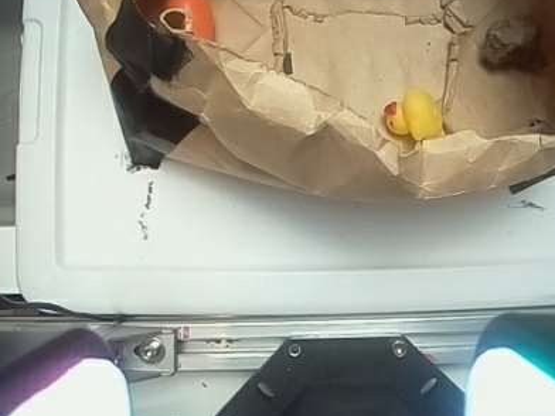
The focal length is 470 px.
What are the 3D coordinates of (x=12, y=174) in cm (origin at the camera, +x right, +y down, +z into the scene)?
(-18.3, -2.3, 31.7)

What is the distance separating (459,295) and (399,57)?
0.158 metres

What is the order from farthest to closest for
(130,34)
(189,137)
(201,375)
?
1. (201,375)
2. (189,137)
3. (130,34)

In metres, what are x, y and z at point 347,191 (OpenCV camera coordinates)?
(0.030, -0.007, 0.203)

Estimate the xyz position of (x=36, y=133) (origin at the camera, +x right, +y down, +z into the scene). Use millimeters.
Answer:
(-160, -49, 304)

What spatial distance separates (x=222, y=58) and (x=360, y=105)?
0.144 m

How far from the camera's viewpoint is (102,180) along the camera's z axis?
11.83 inches

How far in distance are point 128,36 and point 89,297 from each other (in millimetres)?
178

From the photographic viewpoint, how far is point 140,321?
0.977ft

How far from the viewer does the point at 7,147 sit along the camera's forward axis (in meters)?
0.319

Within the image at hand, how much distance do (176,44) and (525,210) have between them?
0.242m

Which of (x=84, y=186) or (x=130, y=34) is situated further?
(x=84, y=186)

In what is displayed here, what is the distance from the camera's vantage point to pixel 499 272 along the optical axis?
294 mm

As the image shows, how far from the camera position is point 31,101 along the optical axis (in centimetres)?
30.5

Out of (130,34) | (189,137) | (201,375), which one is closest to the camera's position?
(130,34)

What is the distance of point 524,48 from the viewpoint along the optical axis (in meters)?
0.273

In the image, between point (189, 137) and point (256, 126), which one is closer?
point (256, 126)

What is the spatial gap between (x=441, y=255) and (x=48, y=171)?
0.849 ft

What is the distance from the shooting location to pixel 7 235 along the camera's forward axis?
0.307m

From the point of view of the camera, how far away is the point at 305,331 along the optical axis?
295mm

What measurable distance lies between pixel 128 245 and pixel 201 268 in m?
0.049

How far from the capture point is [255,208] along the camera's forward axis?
0.298 metres
